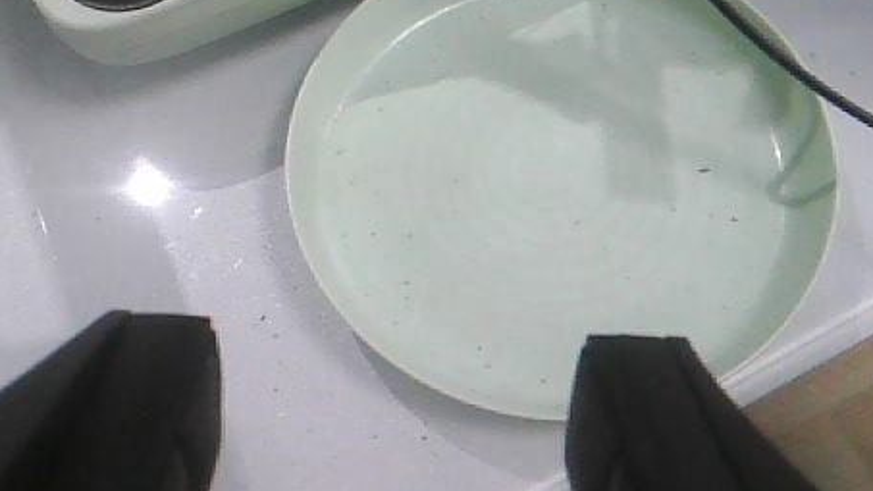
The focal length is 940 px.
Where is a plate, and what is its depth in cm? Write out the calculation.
Position in the image: (546, 156)
Edge pixels: (365, 2), (739, 364)
Span in the image = √((739 - 365)² + (364 - 2)²) = 520 px
True span ≈ 18.1 cm
Depth = focal length · true span / span in the image = 940 · 18.1 / 520 = 32.7 cm
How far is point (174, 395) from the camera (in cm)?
9.8
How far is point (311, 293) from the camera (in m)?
0.331
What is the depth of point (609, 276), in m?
0.321
